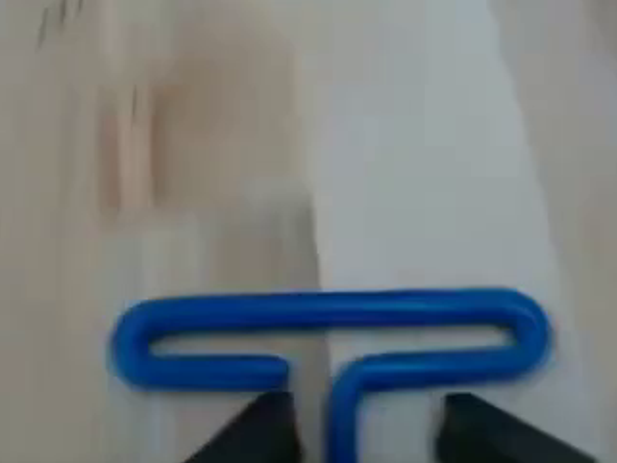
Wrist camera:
<question>Relative to the gripper's current aim, how far over and up or down is the blue T-handle? (in metres) Digits only. Use signs: + is right and down.</question>
<answer>-0.035, -0.018</answer>
